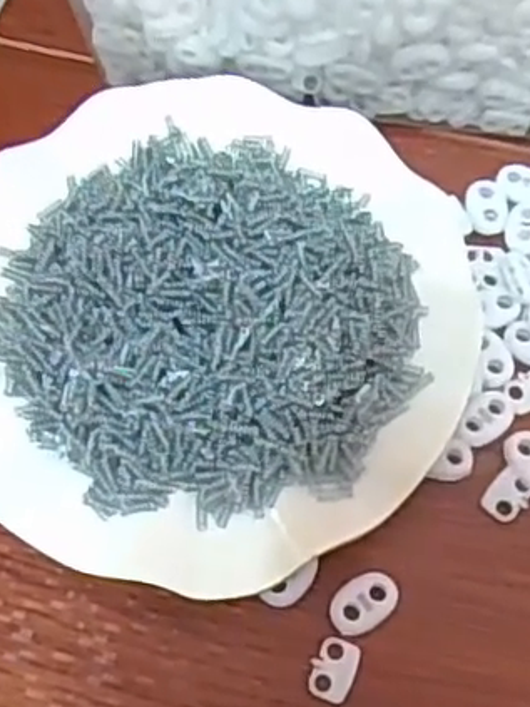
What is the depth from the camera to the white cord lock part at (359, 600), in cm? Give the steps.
Opposite edges: (333, 627), (392, 578)
Real size across the view: about 2.4 cm
Apparent size = sqrt((392 - 333)^2 + (627 - 578)^2) = 77 px
Focal length: about 980 px
Depth = focal length * real size / apparent size = 980 * 2.4 / 77 = 30.5 cm
